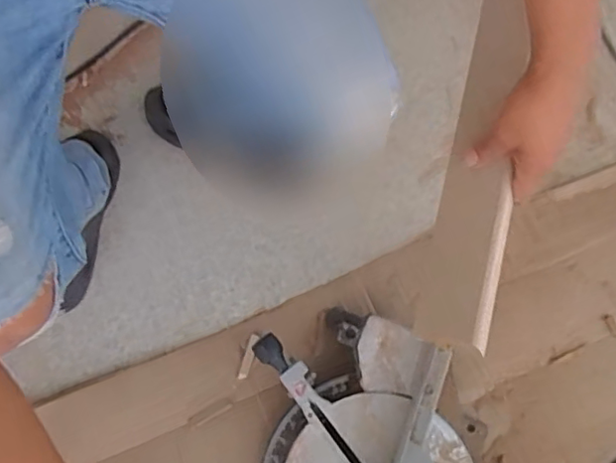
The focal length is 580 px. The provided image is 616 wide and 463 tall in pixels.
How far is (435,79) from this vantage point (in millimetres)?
1039

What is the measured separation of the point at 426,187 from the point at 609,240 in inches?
11.85

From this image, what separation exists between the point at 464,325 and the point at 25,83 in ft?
2.23

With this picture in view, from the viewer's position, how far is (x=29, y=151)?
0.51m

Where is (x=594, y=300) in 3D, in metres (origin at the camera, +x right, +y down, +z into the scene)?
(0.448, 0.108, 0.924)

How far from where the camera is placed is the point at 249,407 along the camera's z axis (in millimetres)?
861

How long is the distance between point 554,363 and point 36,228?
746 millimetres

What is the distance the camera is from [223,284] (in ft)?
3.00

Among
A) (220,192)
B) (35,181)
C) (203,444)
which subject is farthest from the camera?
(220,192)

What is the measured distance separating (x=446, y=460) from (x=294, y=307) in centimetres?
30.4

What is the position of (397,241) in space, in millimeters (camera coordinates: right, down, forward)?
(144, 17, 949)

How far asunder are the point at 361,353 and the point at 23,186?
0.50m

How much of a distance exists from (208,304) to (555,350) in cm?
53.5

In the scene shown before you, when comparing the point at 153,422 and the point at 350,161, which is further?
the point at 350,161

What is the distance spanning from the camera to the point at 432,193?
97.7cm

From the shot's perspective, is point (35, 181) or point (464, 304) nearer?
point (35, 181)

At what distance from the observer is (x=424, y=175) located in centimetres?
98.9

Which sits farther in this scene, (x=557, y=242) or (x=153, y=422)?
(x=557, y=242)

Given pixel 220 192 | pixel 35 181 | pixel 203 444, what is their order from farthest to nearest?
pixel 220 192
pixel 203 444
pixel 35 181

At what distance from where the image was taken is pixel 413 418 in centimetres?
76.8

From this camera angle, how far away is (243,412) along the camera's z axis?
86.2cm

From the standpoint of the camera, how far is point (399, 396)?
79.6 centimetres

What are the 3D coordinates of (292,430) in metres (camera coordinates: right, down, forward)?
(-0.022, 0.273, 0.798)
